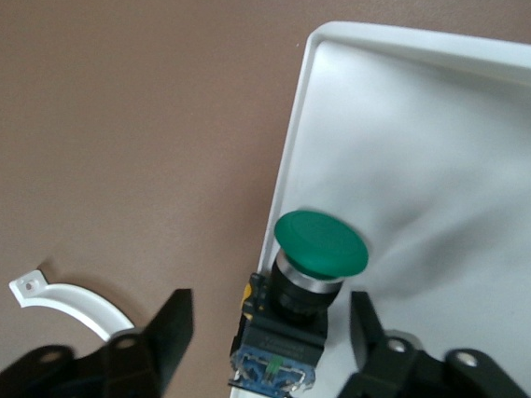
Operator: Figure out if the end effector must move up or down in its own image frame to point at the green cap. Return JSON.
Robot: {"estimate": "up"}
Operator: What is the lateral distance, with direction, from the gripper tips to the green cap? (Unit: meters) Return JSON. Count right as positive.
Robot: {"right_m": 0.021}
